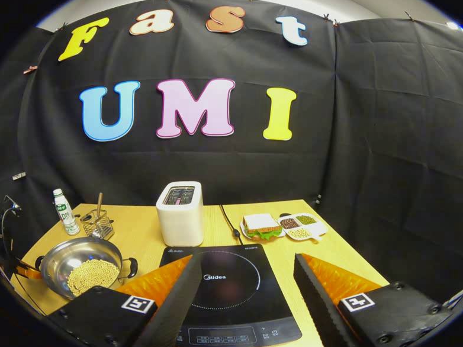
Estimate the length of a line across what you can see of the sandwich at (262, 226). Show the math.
Real size ≈ 11.4 cm
Edge pixels: (244, 228), (279, 225)
Size in the image = √((279 - 244)² + (228 - 225)²) = 35 px
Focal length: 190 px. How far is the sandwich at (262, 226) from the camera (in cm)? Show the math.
Depth = focal length · real size / size in the image = 190 · 11.4 / 35 = 61.9 cm
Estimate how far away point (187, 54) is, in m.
0.721
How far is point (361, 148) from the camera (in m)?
0.873
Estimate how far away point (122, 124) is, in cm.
73.6
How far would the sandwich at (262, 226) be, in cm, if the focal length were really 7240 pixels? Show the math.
Depth = focal length · real size / size in the image = 7240 · 11.4 / 35 = 2358.2 cm
